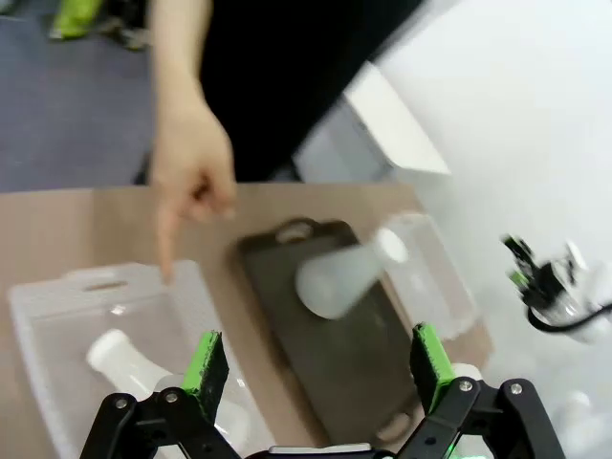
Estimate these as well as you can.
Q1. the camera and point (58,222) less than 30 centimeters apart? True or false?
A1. False

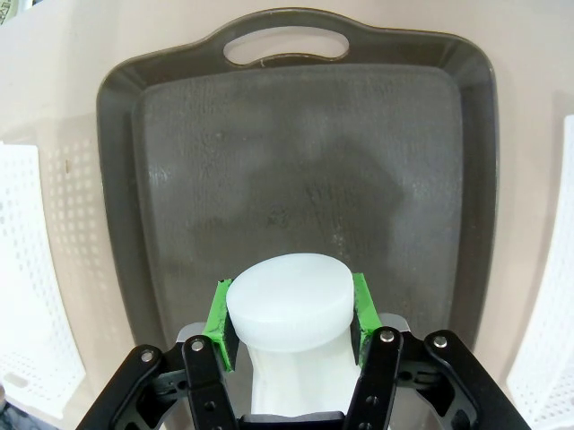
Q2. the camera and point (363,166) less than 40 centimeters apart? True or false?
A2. True

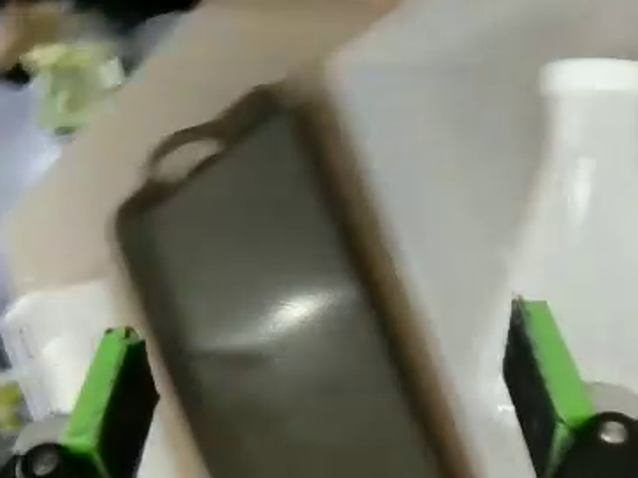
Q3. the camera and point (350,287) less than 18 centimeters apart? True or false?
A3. False

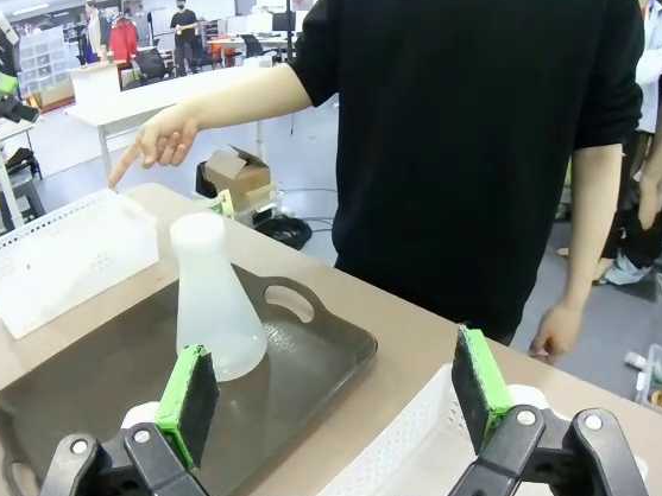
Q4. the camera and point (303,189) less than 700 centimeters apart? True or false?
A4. True

